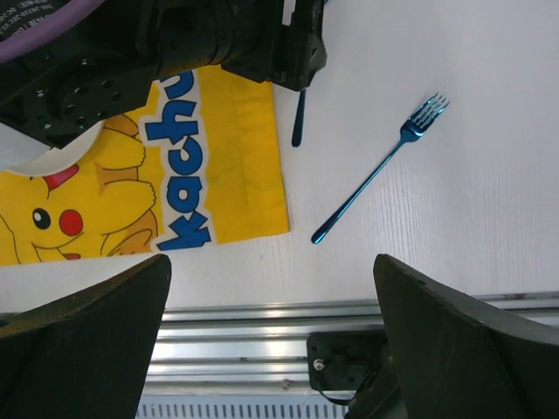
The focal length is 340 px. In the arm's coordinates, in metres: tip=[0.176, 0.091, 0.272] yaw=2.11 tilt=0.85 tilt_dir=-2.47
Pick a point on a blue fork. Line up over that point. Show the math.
Blue fork: at (430, 111)
Where the gripper would land: (305, 222)
Offset right in the picture ≈ 0.137 m
Offset up in the picture ≈ 0.126 m
Picture right, in the arm's axes = (cos(yaw), sin(yaw)) = (cos(2.11), sin(2.11)) = (-0.513, 0.858)
Picture up, in the arm's axes = (-sin(yaw), cos(yaw)) = (-0.858, -0.513)
Move = offset right × picture right + offset up × picture up = 0.137 × (-0.513, 0.858) + 0.126 × (-0.858, -0.513) = (-0.178, 0.053) m
Target = tip + move = (0.176, 0.091) + (-0.178, 0.053) = (-0.002, 0.144) m
Distance to move = √((-0.178)² + 0.053²) = 0.186 m
Lined up before moving (within 0.02 m)? 0.186 ≥ 0.02, so no
